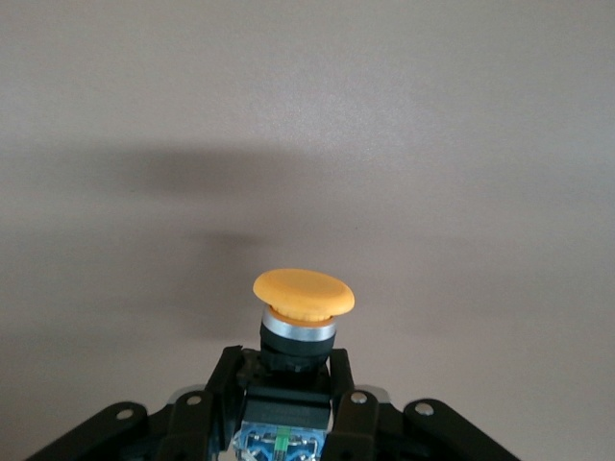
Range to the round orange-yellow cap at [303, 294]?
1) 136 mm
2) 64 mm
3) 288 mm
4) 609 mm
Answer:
1)
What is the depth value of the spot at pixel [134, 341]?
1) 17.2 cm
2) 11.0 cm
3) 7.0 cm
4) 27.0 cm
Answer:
4)
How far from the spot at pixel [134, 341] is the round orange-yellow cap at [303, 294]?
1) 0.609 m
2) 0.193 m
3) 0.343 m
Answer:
2)
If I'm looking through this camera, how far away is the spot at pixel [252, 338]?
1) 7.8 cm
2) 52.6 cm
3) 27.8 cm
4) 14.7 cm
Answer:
3)
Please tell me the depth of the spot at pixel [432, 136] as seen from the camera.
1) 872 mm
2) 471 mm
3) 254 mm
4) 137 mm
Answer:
3)
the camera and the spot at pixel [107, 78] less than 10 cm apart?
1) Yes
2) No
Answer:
2)
